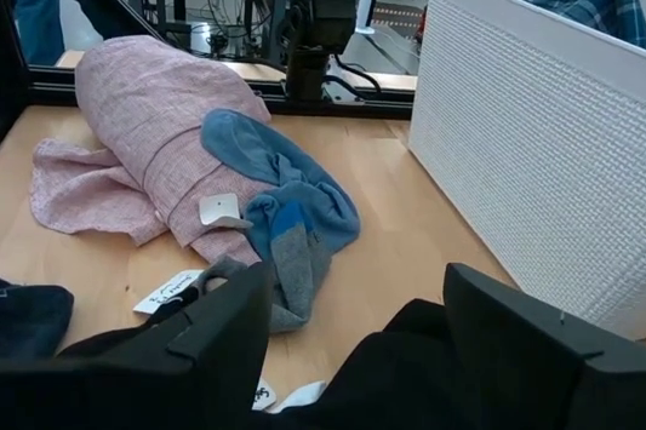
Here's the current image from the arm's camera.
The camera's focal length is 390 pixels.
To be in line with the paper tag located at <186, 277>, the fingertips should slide 12.2 centimetres left.
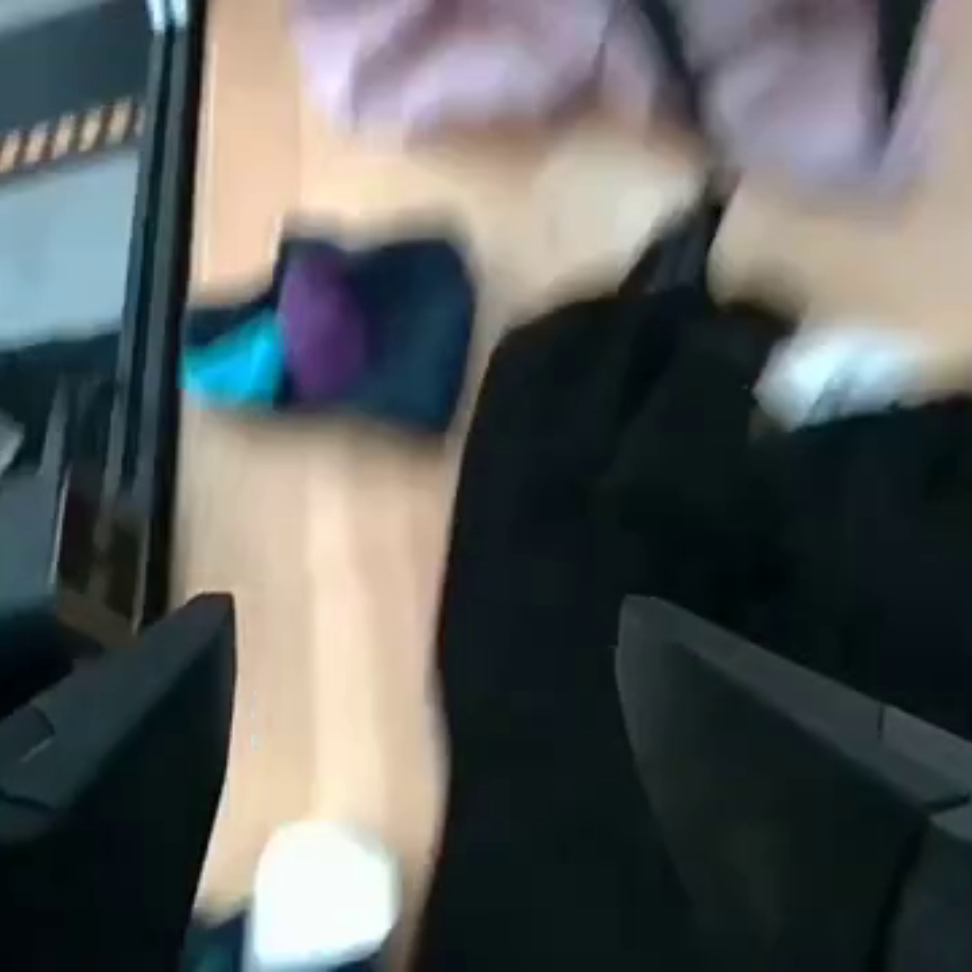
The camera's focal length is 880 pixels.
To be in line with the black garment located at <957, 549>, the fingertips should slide 11.1 centimetres right.
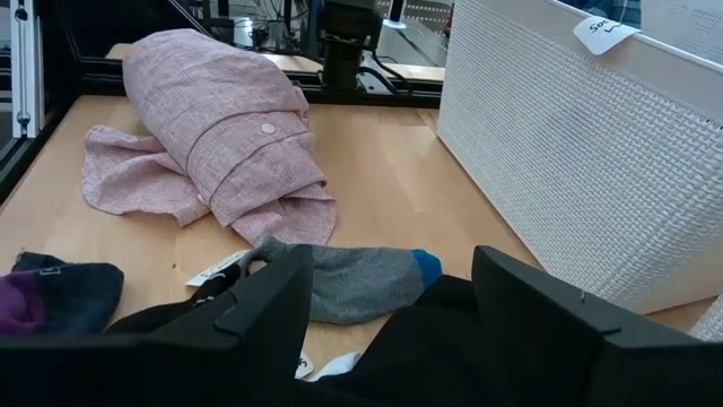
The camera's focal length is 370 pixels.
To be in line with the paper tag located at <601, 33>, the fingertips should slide 15.9 centimetres right.
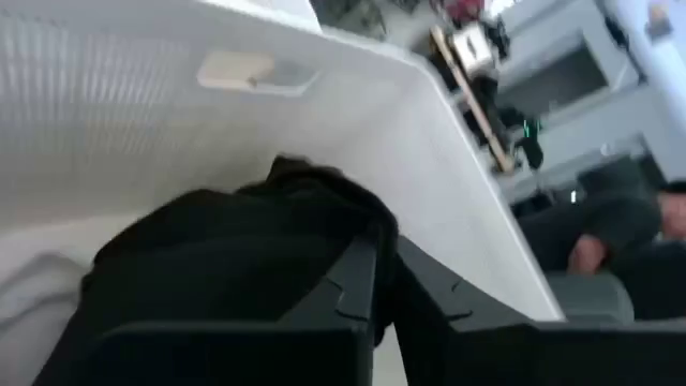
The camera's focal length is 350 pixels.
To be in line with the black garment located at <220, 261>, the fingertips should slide 5.1 centimetres left.
